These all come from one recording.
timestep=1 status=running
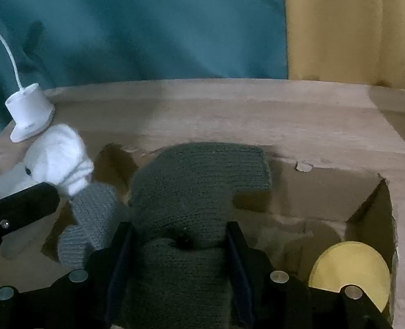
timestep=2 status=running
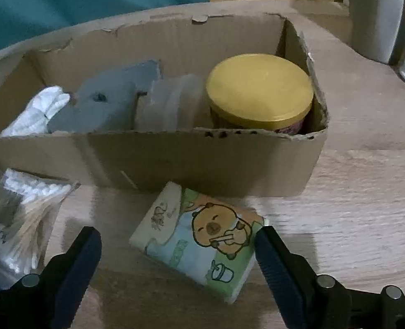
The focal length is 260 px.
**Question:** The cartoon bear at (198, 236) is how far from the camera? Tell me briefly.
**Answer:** 124 millimeters or so.

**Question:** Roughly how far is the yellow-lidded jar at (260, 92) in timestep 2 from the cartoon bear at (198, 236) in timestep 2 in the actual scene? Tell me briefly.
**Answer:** Roughly 76 millimeters in a straight line.

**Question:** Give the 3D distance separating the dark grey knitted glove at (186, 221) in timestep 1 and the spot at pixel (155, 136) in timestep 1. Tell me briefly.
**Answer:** The distance is about 263 millimeters.

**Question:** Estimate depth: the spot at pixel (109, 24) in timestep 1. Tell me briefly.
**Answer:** Close to 387 millimeters.

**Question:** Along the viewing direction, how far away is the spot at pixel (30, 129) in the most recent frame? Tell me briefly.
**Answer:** Maybe 179 millimeters.

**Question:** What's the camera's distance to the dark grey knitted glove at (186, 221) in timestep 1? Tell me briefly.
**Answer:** That's 106 millimeters.

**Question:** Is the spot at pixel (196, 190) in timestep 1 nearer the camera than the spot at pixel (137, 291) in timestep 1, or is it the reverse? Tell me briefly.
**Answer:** The spot at pixel (137, 291) in timestep 1 is nearer.

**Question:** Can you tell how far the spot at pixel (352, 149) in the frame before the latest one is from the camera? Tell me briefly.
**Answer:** 273 millimeters from the camera.

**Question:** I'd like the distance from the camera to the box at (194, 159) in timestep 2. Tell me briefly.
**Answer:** That's 126 millimeters.

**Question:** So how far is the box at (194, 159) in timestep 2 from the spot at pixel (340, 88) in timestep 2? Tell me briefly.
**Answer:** approx 176 millimeters

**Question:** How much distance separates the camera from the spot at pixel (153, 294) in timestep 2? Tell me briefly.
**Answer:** Looks like 130 millimeters.

